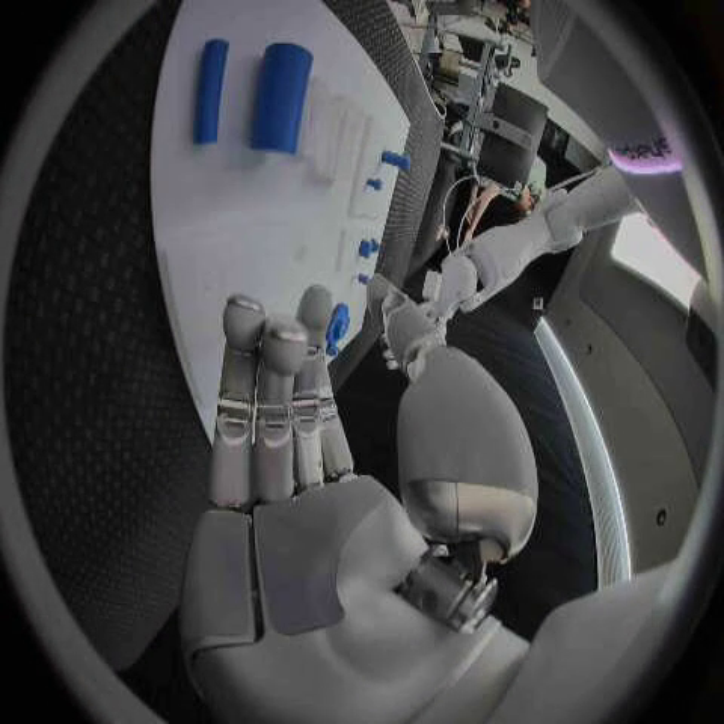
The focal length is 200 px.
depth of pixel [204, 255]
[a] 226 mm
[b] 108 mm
b
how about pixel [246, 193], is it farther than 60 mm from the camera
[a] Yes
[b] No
a
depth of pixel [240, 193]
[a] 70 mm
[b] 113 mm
b
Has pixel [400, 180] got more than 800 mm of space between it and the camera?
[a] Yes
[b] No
b
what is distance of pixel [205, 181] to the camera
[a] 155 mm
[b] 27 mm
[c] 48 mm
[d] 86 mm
d
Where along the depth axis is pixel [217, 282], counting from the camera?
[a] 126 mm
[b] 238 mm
a
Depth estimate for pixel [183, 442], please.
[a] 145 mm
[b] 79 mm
a
